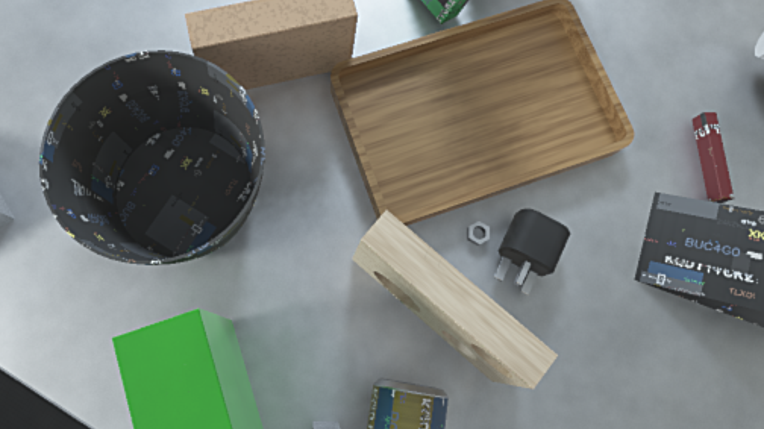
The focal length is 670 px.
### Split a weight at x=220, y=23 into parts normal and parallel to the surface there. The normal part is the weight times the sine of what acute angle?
90°.

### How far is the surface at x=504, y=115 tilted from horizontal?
0°.

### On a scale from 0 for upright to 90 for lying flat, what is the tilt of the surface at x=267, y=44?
0°.

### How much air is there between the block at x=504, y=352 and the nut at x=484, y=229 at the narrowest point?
0.046 meters.

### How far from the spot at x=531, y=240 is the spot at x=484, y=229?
0.043 meters.

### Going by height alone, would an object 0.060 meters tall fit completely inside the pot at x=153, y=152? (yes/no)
Yes.

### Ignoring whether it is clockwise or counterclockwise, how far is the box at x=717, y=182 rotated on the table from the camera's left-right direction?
87°.

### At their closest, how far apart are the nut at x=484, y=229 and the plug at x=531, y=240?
0.009 meters.

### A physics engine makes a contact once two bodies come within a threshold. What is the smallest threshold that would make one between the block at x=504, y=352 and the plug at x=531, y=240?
0.034 meters.

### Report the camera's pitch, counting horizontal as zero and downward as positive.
77°.

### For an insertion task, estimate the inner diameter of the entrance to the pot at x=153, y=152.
0.137 meters.

